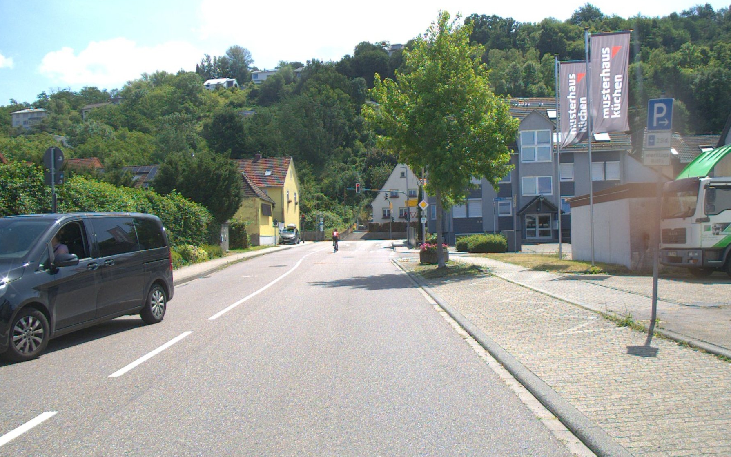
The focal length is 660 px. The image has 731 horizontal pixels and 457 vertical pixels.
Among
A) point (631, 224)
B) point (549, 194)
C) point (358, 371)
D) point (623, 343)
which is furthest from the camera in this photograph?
point (549, 194)

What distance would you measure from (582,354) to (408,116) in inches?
578

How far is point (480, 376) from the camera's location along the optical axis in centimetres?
698

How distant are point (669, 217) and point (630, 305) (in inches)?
322

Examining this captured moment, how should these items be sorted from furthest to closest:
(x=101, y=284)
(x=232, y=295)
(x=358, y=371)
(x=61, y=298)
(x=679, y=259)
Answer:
(x=679, y=259)
(x=232, y=295)
(x=101, y=284)
(x=61, y=298)
(x=358, y=371)

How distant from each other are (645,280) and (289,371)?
1157 centimetres

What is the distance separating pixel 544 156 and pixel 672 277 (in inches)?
1525

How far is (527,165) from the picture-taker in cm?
5444

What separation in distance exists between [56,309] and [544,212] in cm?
4930

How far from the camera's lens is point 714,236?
16.7 m

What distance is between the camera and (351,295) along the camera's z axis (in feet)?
50.6

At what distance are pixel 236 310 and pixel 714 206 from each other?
11.9 meters

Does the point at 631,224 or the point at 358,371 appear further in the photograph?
the point at 631,224

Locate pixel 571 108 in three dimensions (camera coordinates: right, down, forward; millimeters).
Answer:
(7443, -4123, 23686)

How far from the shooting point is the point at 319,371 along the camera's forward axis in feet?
23.7

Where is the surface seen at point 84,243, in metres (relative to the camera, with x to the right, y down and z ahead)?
(-4.66, 0.24, 11.00)

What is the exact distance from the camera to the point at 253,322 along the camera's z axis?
10.9 metres

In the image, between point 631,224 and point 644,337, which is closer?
point 644,337

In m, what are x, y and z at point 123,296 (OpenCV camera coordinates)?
(-3.81, 1.02, 10.40)

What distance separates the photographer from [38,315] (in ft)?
27.8

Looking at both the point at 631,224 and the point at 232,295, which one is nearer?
the point at 232,295

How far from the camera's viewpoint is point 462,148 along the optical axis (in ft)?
69.3

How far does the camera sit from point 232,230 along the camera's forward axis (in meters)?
48.3
